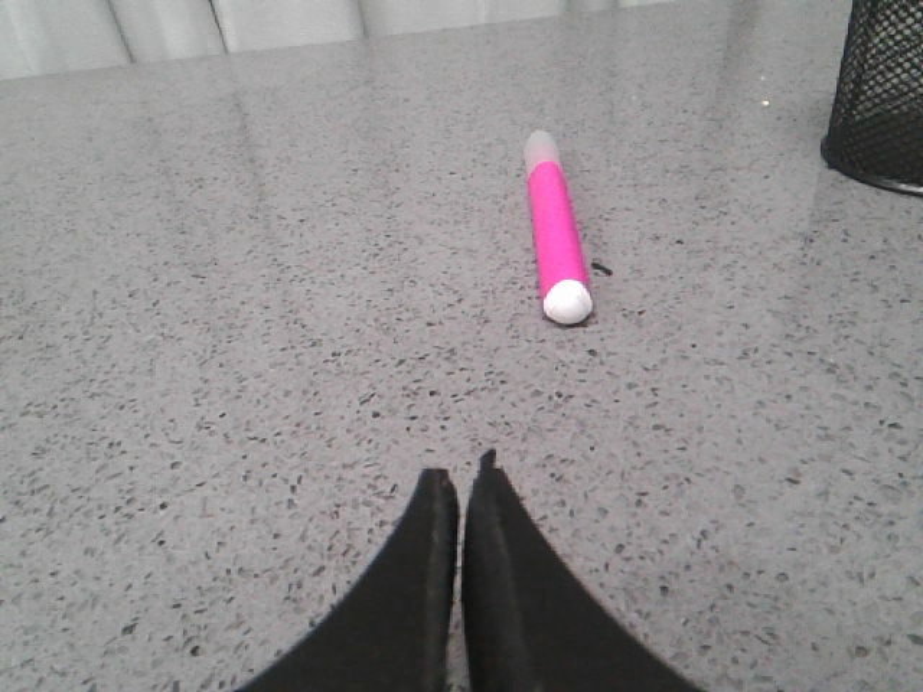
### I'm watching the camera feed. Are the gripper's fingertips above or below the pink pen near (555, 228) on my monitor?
below

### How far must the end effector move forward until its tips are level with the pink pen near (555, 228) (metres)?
0.155 m

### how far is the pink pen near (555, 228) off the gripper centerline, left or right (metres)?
right 0.037 m

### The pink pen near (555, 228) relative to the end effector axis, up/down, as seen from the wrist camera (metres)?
up 0.012 m

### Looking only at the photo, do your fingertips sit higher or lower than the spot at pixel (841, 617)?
higher

